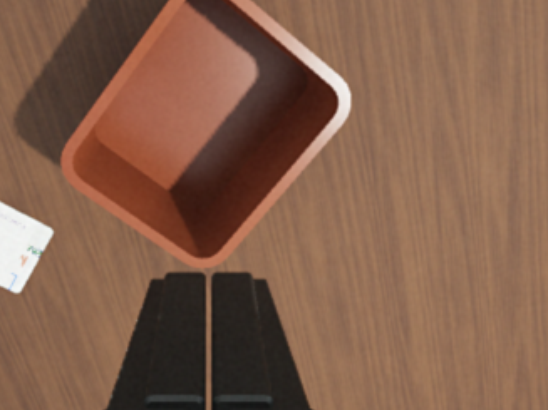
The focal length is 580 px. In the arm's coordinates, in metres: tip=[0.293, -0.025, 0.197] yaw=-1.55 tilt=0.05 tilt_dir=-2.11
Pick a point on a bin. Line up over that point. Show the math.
Bin: at (205, 123)
Where the gripper would land: (191, 97)
Error right in the picture ≈ 0.009 m
Error up in the picture ≈ -0.015 m
Picture right, in the arm's axes = (cos(yaw), sin(yaw)) = (cos(-1.55), sin(-1.55)) = (0.021, -1.000)
Picture up, in the arm's axes = (-sin(yaw), cos(yaw)) = (1.000, 0.021)
Move = error right × picture right + error up × picture up = 0.009 × (0.021, -1.000) + (-0.015) × (1.000, 0.021) = (-0.015, -0.009) m
New position = tip + move = (0.293, -0.025) + (-0.015, -0.009) = (0.278, -0.034) m
Length of the move = √((-0.015)² + (-0.009)²) = 0.017 m
Already lined up (within 0.02 m)? 0.017 < 0.02, so yes
